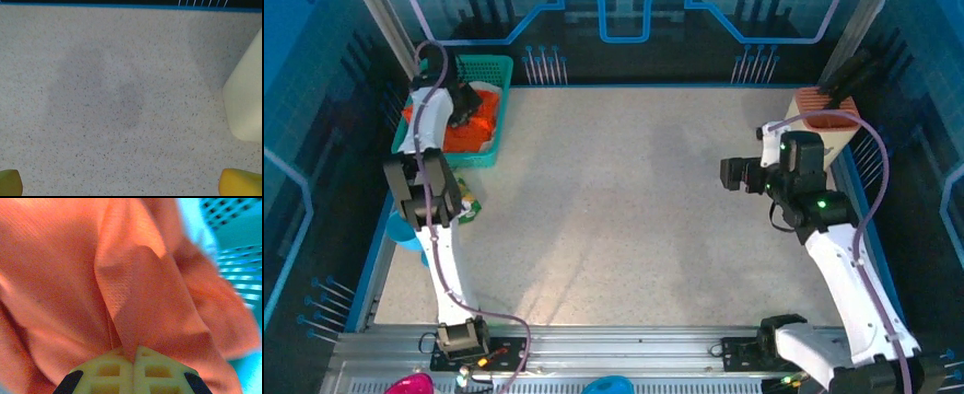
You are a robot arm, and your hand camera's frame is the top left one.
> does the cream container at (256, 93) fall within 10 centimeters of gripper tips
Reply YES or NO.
NO
